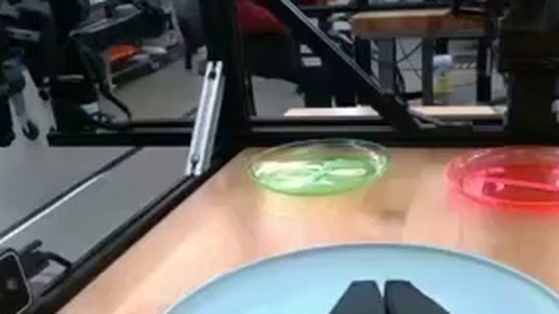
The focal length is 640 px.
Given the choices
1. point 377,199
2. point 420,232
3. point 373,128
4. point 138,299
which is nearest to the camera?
point 138,299

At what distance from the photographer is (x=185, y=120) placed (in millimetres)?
875

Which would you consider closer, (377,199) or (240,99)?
(377,199)

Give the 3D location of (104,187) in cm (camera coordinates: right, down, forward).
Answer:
(-81.4, 14.8, 303.2)

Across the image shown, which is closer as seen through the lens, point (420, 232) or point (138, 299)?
point (138, 299)

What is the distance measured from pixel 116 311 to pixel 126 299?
0.015 m

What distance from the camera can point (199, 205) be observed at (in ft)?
2.042

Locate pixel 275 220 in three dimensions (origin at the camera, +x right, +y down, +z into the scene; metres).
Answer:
(-0.003, 0.057, 0.562)

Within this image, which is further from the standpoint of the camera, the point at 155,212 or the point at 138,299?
the point at 155,212

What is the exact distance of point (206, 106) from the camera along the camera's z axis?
793 millimetres

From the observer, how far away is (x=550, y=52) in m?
0.659

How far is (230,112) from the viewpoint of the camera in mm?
827

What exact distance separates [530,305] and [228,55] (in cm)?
53.7

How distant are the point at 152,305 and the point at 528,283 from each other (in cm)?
25.2

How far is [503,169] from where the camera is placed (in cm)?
61.5

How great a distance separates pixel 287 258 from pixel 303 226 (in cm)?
9.2

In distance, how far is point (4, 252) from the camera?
0.444m

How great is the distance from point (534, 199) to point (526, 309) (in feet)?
0.646

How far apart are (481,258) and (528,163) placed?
0.745 ft

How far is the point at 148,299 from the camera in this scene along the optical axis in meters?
0.443

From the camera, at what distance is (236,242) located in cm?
52.6

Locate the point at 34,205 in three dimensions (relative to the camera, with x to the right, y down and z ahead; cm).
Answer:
(-108.2, 21.8, 286.6)

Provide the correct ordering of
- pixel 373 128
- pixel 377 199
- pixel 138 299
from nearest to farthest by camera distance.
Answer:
pixel 138 299 < pixel 377 199 < pixel 373 128
